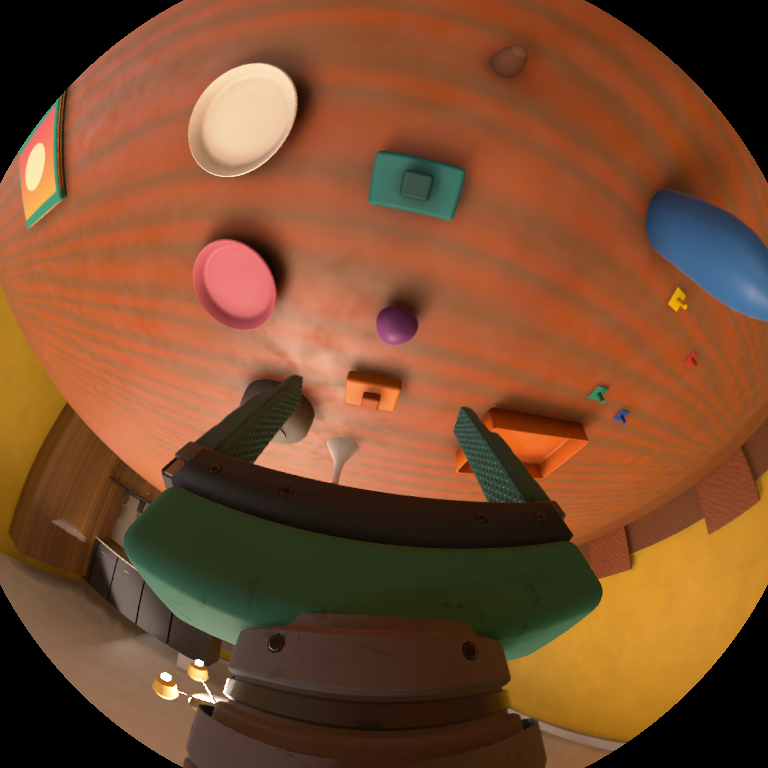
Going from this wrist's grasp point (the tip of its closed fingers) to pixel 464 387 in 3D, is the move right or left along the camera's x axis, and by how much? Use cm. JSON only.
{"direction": "right", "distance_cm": 9.7}

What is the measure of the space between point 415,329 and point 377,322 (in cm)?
3.3

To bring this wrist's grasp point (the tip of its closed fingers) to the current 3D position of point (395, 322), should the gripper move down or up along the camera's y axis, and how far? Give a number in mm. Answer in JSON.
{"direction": "up", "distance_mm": 68}

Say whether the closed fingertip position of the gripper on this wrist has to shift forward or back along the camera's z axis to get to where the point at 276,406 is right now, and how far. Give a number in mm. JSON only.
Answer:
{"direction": "back", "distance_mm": 61}

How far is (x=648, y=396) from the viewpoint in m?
0.265

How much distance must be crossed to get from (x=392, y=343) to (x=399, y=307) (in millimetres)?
32

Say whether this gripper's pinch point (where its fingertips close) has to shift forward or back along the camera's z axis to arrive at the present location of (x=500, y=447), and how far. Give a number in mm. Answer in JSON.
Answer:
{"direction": "back", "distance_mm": 65}

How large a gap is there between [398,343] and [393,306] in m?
0.032

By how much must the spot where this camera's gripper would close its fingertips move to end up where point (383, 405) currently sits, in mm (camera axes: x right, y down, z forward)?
(2, 8, 98)

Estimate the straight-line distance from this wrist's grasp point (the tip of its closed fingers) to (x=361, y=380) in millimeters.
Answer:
82

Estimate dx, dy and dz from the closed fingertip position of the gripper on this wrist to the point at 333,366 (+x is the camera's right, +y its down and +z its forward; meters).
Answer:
(-0.055, -0.037, 0.086)

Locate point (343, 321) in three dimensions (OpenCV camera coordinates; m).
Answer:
(-0.040, -0.061, 0.248)

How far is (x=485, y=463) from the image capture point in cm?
14.2

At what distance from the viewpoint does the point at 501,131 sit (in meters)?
0.109

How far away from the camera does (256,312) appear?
0.780 ft

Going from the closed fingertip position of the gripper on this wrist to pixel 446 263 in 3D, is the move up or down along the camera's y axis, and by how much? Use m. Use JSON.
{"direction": "up", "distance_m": 0.116}

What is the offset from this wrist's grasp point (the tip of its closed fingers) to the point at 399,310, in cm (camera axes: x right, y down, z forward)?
(1.6, -7.9, 0.7)

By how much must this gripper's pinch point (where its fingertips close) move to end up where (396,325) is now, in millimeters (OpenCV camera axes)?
(13, -65, 3)

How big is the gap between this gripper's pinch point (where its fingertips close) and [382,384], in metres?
0.079

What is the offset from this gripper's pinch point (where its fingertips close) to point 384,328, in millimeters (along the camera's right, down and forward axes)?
(3, -63, 7)
